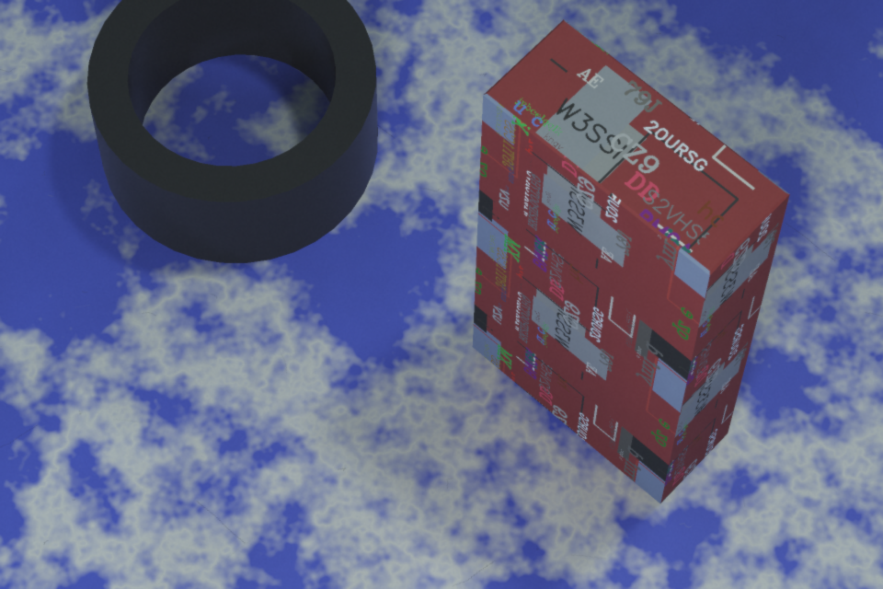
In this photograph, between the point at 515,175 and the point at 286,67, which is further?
the point at 286,67

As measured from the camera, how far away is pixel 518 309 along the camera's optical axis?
36.41 inches

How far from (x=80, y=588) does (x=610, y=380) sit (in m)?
0.20

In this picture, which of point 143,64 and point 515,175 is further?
point 143,64

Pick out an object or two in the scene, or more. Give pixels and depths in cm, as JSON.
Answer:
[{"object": "box", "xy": [618, 258], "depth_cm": 83.3}]

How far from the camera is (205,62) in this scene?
103.8 cm

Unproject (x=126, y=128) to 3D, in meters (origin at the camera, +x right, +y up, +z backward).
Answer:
(-0.114, 0.060, -0.969)

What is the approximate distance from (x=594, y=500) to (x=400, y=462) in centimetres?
7.1

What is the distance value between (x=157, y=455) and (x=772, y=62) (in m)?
0.28

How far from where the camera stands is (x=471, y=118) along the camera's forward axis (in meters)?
1.03

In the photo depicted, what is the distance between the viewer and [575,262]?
860 mm

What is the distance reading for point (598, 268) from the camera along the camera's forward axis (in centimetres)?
85.0

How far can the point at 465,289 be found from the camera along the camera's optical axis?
99.5cm

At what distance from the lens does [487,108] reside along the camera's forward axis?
32.50 inches

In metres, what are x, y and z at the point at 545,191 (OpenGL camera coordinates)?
(0.033, 0.032, -0.838)

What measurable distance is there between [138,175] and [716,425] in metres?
0.22

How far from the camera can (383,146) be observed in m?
1.02

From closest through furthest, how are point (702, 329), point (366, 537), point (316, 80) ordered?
point (702, 329)
point (366, 537)
point (316, 80)
